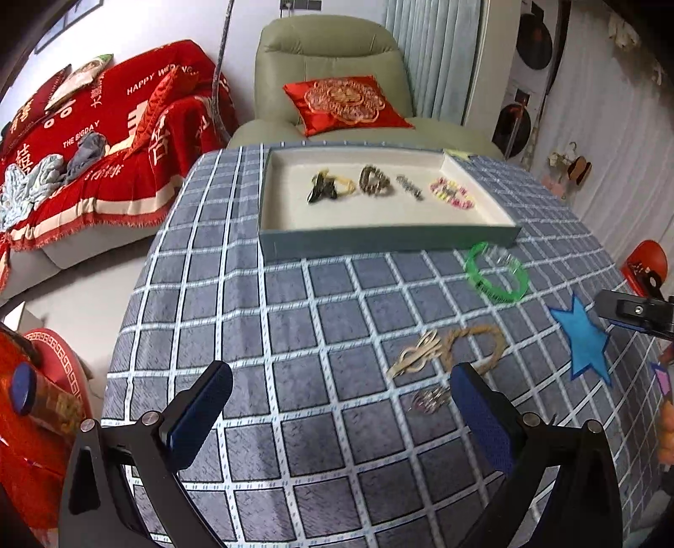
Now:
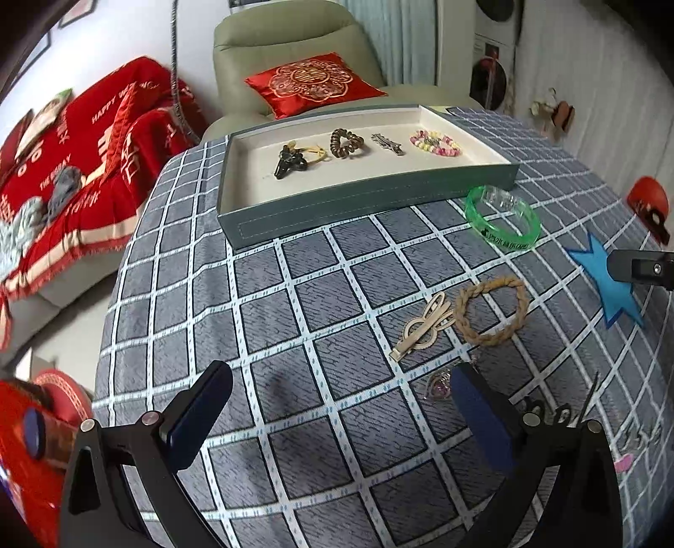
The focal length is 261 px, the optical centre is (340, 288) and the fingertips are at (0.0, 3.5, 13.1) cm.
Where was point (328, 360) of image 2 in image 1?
[337, 369]
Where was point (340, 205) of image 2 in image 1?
[362, 240]
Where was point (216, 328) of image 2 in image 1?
[244, 328]
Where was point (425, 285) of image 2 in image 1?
[422, 321]
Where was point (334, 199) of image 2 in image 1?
[358, 235]
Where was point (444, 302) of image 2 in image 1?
[434, 338]
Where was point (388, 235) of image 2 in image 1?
[398, 274]
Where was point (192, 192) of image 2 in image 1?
[226, 195]
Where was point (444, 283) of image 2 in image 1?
[437, 322]
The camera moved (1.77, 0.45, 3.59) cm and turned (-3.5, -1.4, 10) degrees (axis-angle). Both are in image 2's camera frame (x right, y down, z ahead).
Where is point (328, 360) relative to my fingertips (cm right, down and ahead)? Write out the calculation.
In image 1: (337, 369)
Lens distortion: small
Without the rotation = (337, 369) rotated by (3.5, 1.4, -10) degrees = (356, 351)
Parallax in x = 356 - 328 = 28 px
Pixels from centre = 356 - 340 = 16 px
Depth = (focal length * move right - pixels from centre * move ahead) / parallax = (261 * 1.77 - 16 * 3.59) / 28 = (461.97 - 57.44) / 28 = 404.53 / 28 = 14.4 cm
Right of the camera = (x - centre x) * depth / focal length = (328 - 340) * 14.4 / 261 = -0.7 cm
Down from the camera = (y - centre y) * depth / focal length = (360 - 288) * 14.4 / 261 = 4.0 cm
From the fingertips = (right, down, depth) - fingertips = (-0.7, 4.0, 14.4) - (0.0, 3.5, 13.1) = (-0.7, 0.5, 1.3) cm
Between the fingers? maybe
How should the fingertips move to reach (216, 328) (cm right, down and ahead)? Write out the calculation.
In image 1: (244, 328)
Lens distortion: too large to triangulate
Depth by eye ≈ 15.3 cm
Right of the camera ≈ -8.0 cm
Down from the camera ≈ 2.6 cm
From the fingertips = (right, down, depth) - fingertips = (-8.0, 2.6, 15.3) - (0.0, 3.5, 13.1) = (-8.0, -0.9, 2.2) cm
Between the fingers? no
